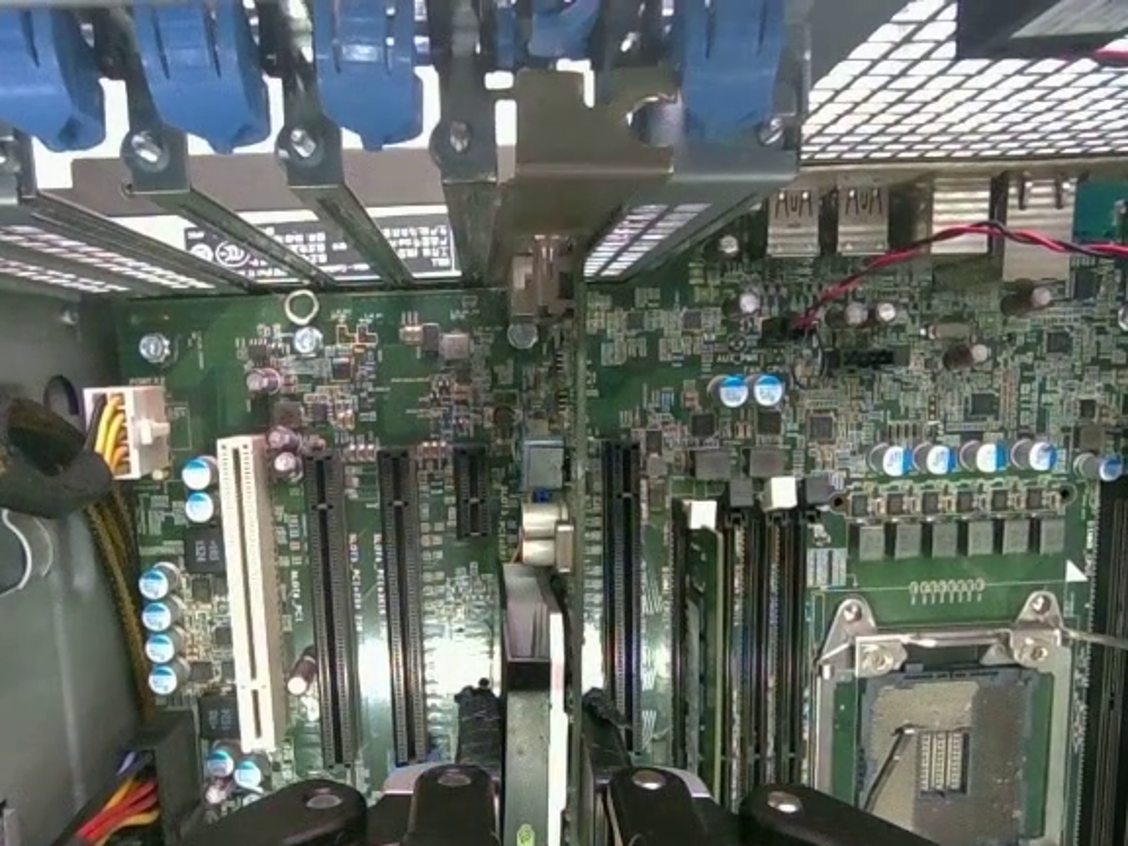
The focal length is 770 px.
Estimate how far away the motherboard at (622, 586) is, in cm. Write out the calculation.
Actual span ≈ 27.0 cm
Edge pixels: (145, 617), (1095, 556)
Span in pixels = sqrt((1095 - 145)^2 + (617 - 556)^2) = 952 px
Depth = focal length * actual span / span in pixels = 770 * 27.0 / 952 = 21.8 cm
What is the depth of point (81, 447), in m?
0.186
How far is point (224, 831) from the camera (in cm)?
9.1
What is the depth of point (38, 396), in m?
0.183
